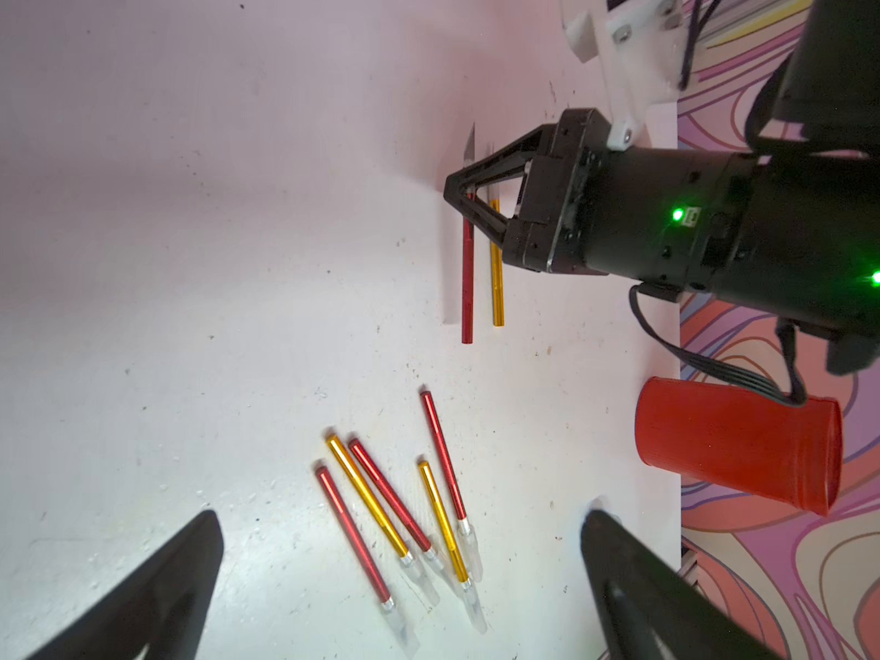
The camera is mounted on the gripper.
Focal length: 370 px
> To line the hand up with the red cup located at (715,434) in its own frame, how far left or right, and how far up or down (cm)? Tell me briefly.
It's 32.6 cm to the right and 17.9 cm down.
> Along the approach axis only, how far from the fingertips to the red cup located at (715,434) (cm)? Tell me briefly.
22.9 cm along the approach axis.
